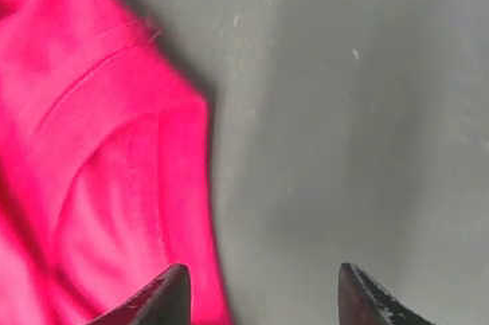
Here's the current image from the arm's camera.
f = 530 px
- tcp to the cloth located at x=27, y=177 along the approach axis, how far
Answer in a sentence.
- Counting only the direction the gripper points, the cloth located at x=27, y=177 is ahead of the jaw tips by 3.4 cm.
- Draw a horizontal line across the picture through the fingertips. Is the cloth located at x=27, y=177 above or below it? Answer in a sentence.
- The cloth located at x=27, y=177 appears above the fingertips in the picture.
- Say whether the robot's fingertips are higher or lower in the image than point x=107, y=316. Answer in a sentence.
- In the image, the robot's fingertips appear higher than point x=107, y=316.
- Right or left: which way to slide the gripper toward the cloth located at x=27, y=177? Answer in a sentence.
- Compared with the jaws, the cloth located at x=27, y=177 is off to the left.
